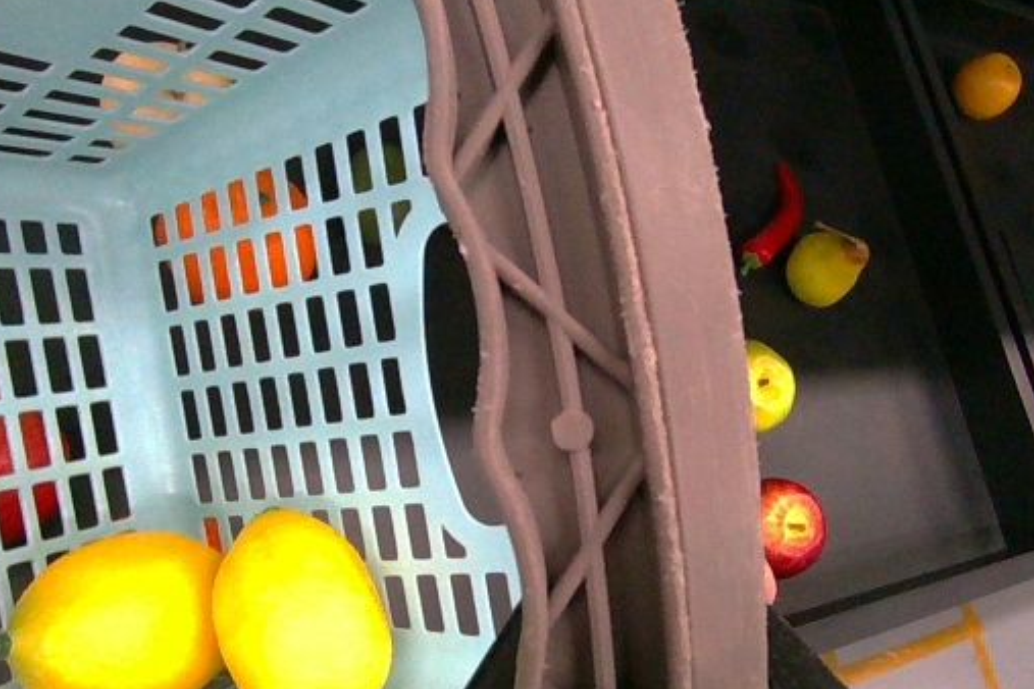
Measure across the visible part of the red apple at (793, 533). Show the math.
Real size ≈ 7.5 cm
Endpoints: (793, 482), (793, 575)
Apparent size = 575 - 482 = 93 px
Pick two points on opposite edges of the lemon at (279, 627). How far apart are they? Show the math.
Real size ≈ 5.4 cm
Endpoints: (220, 647), (379, 594)
Apparent size = sqrt((379 - 220)^2 + (647 - 594)^2) = 168 px
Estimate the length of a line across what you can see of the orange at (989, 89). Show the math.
Real size ≈ 8.0 cm
Endpoints: (975, 60), (1001, 113)
Apparent size = sqrt((1001 - 975)^2 + (113 - 60)^2) = 59 px
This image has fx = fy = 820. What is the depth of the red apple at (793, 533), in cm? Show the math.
Depth = focal length * real size / apparent size = 820 * 7.5 / 93 = 66.1 cm
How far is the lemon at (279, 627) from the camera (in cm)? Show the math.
Depth = focal length * real size / apparent size = 820 * 5.4 / 168 = 26.4 cm
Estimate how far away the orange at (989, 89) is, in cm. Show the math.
Depth = focal length * real size / apparent size = 820 * 8.0 / 59 = 111.2 cm
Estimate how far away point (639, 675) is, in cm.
6.8
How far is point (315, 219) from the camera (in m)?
0.293
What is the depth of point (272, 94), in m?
0.281
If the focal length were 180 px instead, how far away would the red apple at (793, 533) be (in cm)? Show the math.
Depth = focal length * real size / apparent size = 180 * 7.5 / 93 = 14.5 cm
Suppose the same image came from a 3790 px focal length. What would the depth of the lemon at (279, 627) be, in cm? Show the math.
Depth = focal length * real size / apparent size = 3790 * 5.4 / 168 = 121.8 cm
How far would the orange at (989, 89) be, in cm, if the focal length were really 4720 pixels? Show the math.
Depth = focal length * real size / apparent size = 4720 * 8.0 / 59 = 640.0 cm
